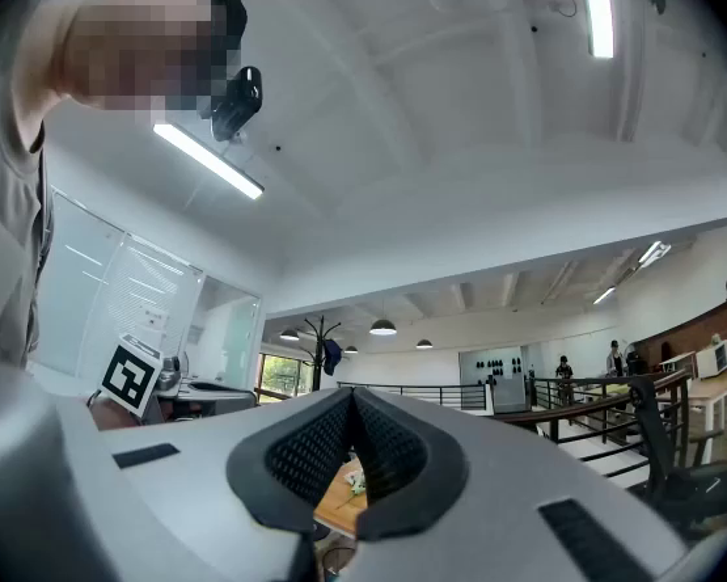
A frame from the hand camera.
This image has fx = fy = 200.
Point (417, 266) is how far from point (220, 186)?
(1) 1.31 meters
(2) 2.77 meters
2
Report the point-to-point distance between point (473, 206) and point (300, 302).
(1) 5.21 meters
(2) 2.38 meters
2
Looking at this photo, what's the depth of point (300, 302)?
(1) 2.63 meters
(2) 1.81 meters
(3) 3.83 meters
1
From where this photo was taken, how far away is point (473, 206)?
(1) 0.97 meters
(2) 6.11 meters
(3) 1.79 meters
(4) 3.31 meters
3
I'd like to know which is nearer the camera: point (417, 266) or point (220, 186).
(1) point (220, 186)
(2) point (417, 266)
2
